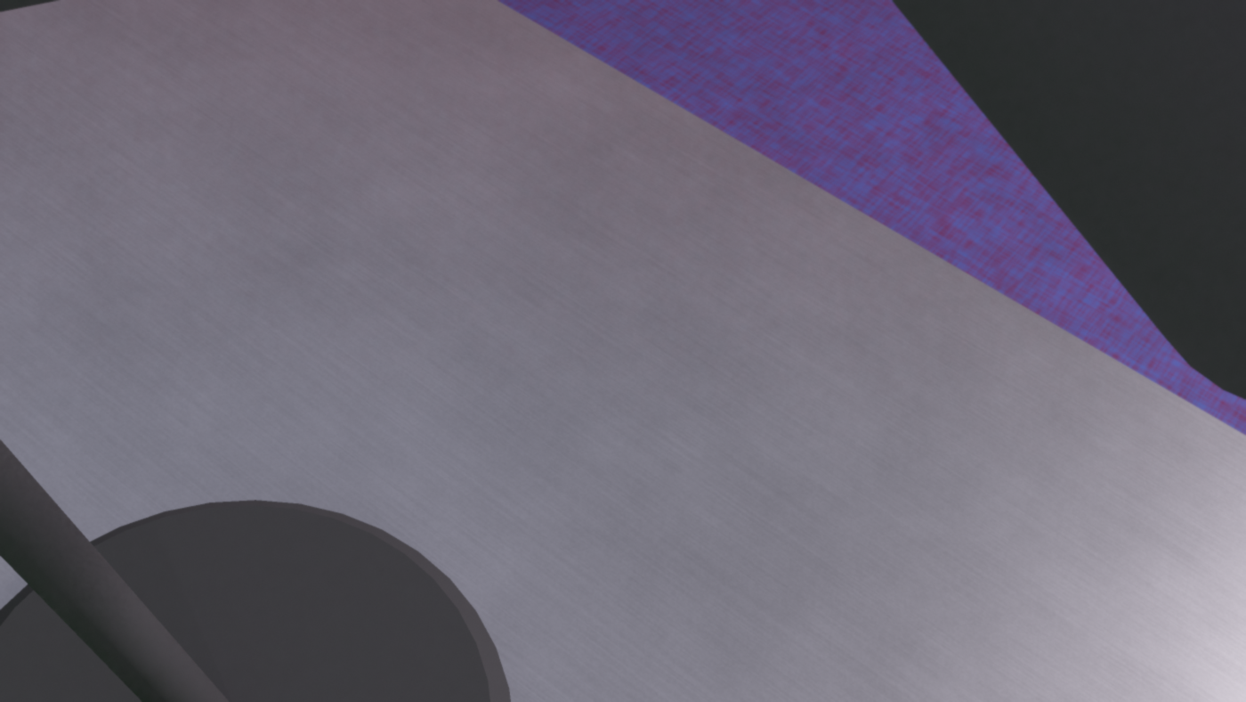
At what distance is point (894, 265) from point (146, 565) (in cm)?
23.4

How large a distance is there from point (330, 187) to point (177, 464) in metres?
0.107

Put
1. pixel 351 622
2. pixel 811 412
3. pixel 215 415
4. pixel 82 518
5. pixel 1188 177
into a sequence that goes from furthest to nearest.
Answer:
1. pixel 811 412
2. pixel 215 415
3. pixel 82 518
4. pixel 351 622
5. pixel 1188 177

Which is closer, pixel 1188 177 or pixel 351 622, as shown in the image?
pixel 1188 177

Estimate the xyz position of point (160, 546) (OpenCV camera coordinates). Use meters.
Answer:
(-0.103, 0.044, 0.327)

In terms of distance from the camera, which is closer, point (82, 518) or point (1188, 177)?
point (1188, 177)

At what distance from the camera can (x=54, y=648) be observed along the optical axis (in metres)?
0.308

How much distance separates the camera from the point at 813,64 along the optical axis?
1863 mm

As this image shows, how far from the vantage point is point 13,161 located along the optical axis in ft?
1.393

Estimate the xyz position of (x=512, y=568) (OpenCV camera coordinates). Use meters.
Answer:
(-0.027, 0.053, 0.356)

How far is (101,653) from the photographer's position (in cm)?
26.7

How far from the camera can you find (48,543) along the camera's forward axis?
242 millimetres

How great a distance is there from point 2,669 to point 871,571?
0.202 meters

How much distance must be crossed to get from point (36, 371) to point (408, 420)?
0.096 m

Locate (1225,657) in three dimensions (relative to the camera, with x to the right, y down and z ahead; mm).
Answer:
(151, 76, 366)

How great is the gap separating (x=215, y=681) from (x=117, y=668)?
39mm

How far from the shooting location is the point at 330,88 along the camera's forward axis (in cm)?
46.3

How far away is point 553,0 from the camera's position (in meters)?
1.881

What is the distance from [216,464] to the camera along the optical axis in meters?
0.365

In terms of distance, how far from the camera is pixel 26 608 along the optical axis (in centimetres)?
31.3

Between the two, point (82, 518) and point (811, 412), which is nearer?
point (82, 518)

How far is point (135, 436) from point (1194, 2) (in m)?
0.289

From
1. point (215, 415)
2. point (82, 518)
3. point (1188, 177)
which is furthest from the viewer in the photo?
point (215, 415)
